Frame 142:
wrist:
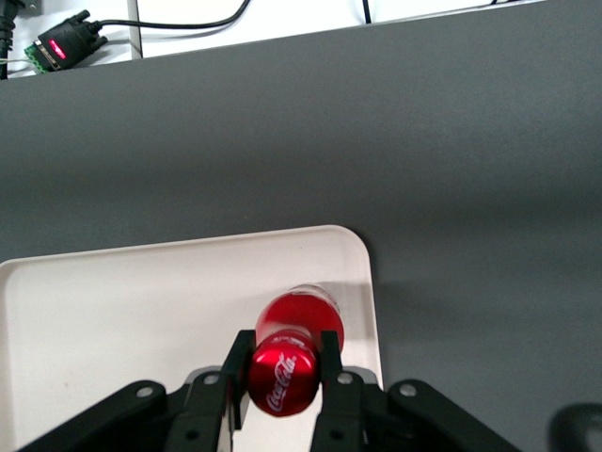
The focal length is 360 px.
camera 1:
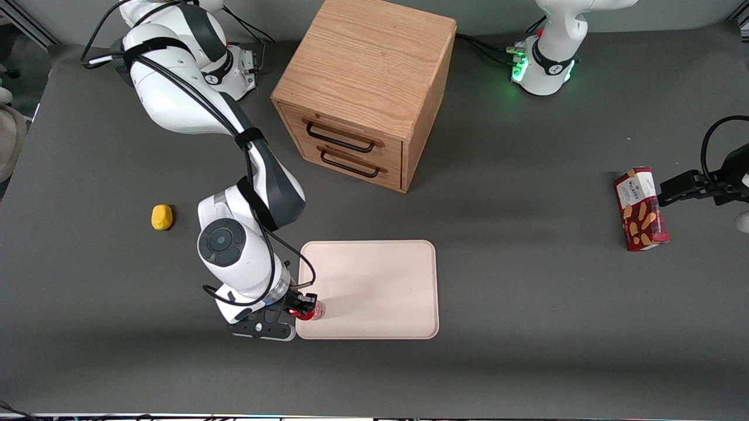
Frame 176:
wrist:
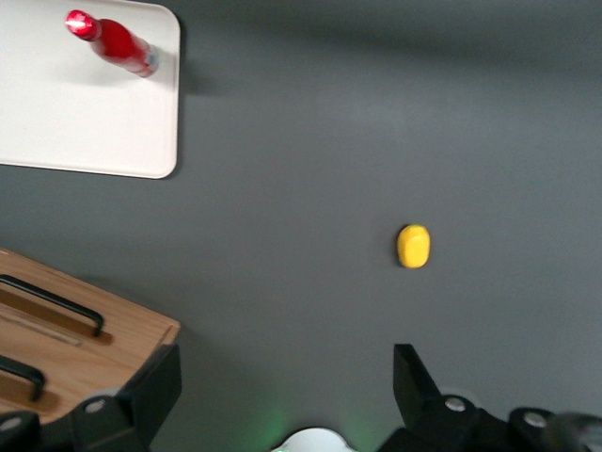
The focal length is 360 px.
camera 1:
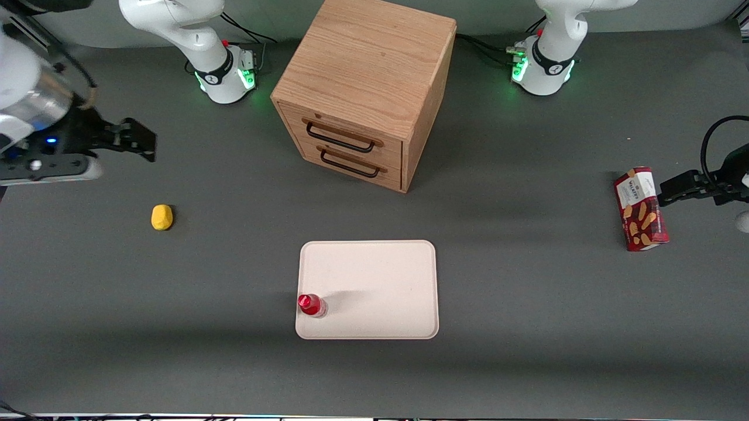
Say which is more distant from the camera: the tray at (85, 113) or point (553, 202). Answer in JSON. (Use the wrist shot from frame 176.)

{"result": "point (553, 202)"}

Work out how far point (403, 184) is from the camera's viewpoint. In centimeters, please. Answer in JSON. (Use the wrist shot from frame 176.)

{"result_cm": 64}

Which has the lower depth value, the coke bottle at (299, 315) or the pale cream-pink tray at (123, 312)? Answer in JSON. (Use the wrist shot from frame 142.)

{"result": "coke bottle"}

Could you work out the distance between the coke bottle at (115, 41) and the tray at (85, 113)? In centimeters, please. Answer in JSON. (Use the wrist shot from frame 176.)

{"result_cm": 19}

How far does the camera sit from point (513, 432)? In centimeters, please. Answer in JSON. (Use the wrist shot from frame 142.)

{"result_cm": 31}

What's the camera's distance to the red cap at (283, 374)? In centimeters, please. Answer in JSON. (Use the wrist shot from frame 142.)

{"result_cm": 13}

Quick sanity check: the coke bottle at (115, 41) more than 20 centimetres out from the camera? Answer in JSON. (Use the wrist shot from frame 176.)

{"result": true}

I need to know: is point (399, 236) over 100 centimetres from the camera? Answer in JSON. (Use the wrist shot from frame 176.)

{"result": false}

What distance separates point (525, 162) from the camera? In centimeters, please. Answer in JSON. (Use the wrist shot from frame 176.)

{"result_cm": 65}

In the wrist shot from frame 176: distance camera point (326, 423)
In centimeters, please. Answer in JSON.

{"result_cm": 74}

